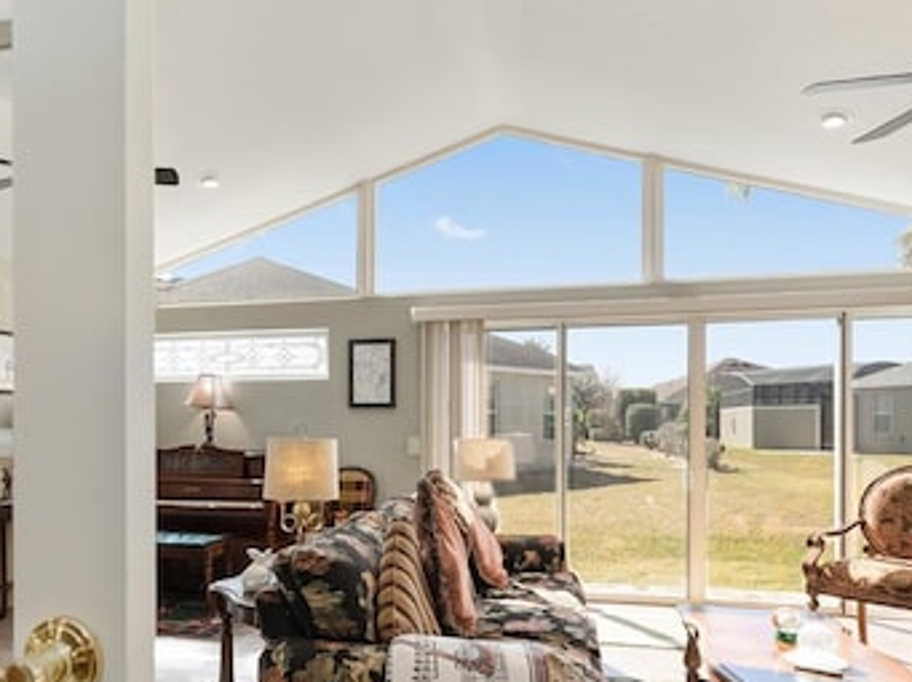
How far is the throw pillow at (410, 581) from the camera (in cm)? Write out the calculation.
Edge pixels: (389, 518), (415, 634)
Actual span ≈ 33.8 cm
Apparent span = √((415 - 389)² + (634 - 518)²) = 119 px
Focal length ≈ 740 px
Depth = focal length × actual span / apparent span = 740 × 33.8 / 119 = 210.2 cm
